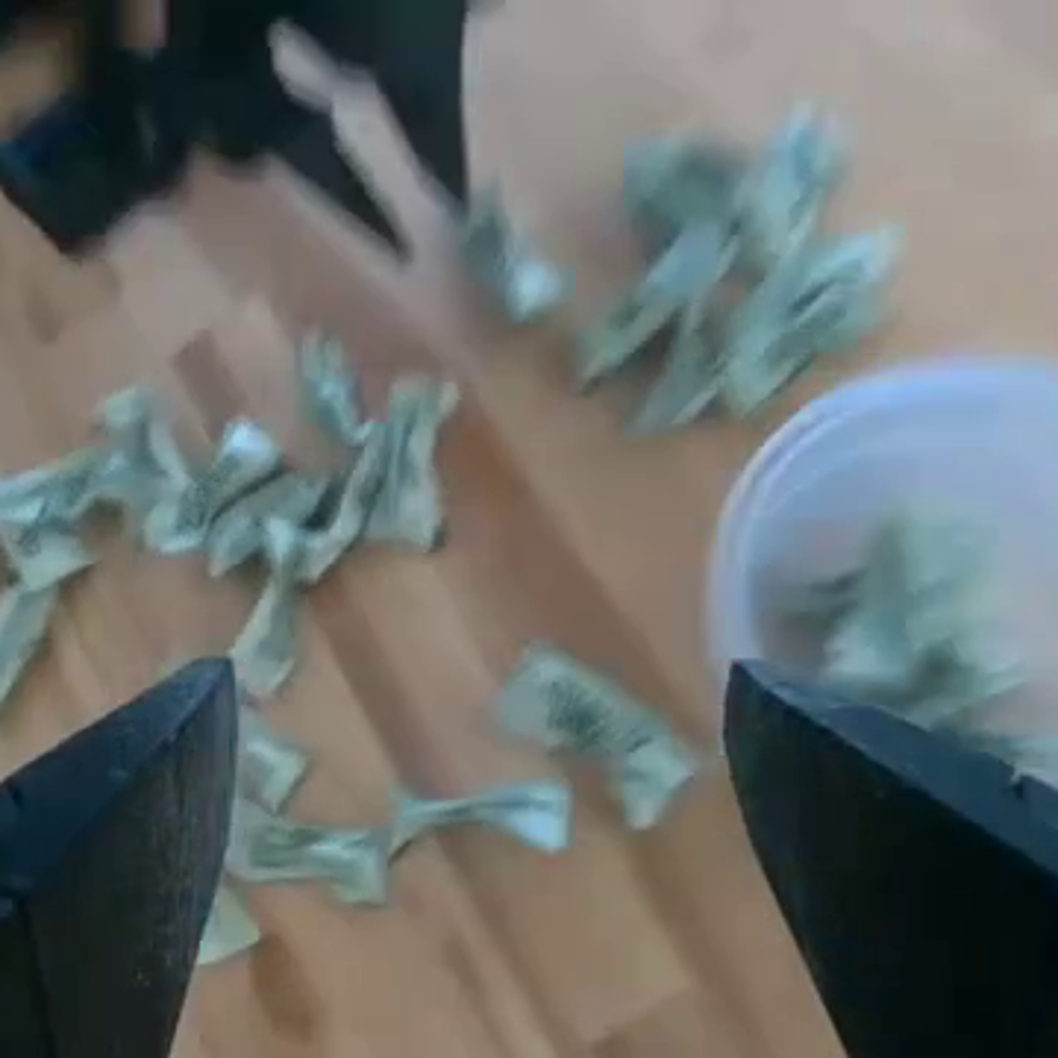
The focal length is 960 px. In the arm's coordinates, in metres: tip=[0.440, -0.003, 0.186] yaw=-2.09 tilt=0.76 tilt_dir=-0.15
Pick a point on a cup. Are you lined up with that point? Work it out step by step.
Cup: at (977, 589)
Spot straight below the gripper: (651, 803)
Error right in the image ≈ 0.095 m
Error up in the image ≈ 0.058 m
Image right, in the arm's axes = (cos(yaw), sin(yaw)) = (cos(-2.09), sin(-2.09)) = (-0.496, -0.868)
Image up, in the arm's axes = (-sin(yaw), cos(yaw)) = (0.868, -0.496)
Move = error right × image right + error up × image up = 0.095 × (-0.496, -0.868) + 0.058 × (0.868, -0.496) = (0.003, -0.111) m
Goal = tip + move = (0.440, -0.003) + (0.003, -0.111) = (0.443, -0.114) m
Distance to move = √(0.003² + (-0.111)²) = 0.111 m
Lined up (within 0.02 m)? 0.111 ≥ 0.02, so no
